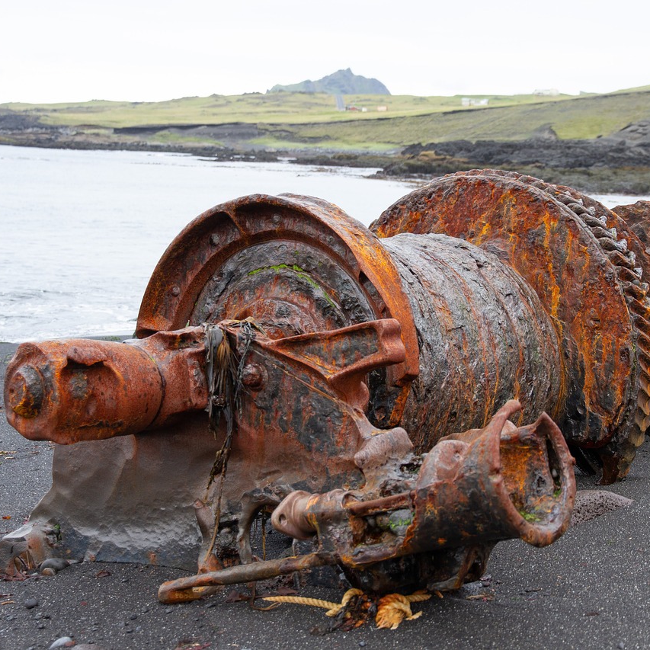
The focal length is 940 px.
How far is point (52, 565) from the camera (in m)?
3.13
